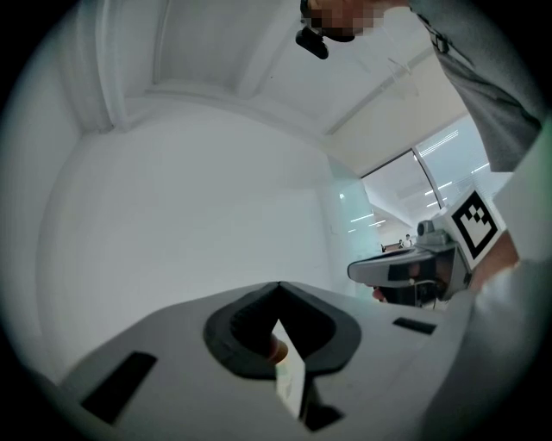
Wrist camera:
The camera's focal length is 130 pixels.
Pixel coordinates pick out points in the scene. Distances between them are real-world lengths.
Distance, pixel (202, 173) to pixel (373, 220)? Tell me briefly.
The estimated distance from pixel (373, 220) to pixel (202, 173) is 84.8 in.

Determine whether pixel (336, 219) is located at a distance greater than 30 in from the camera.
yes

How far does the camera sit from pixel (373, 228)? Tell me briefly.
Measured from the camera, pixel (373, 228) is 62.8 in away.

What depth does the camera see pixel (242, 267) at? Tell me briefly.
The camera sees pixel (242, 267) at a depth of 26.1 in.

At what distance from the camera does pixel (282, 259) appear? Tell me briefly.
Pixel (282, 259) has a depth from the camera of 31.3 in.

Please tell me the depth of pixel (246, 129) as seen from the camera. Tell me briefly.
The distance between the lens and pixel (246, 129) is 39.7 in.

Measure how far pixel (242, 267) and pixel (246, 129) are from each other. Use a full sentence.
The real-world distance between pixel (242, 267) and pixel (246, 129) is approximately 44.2 in.

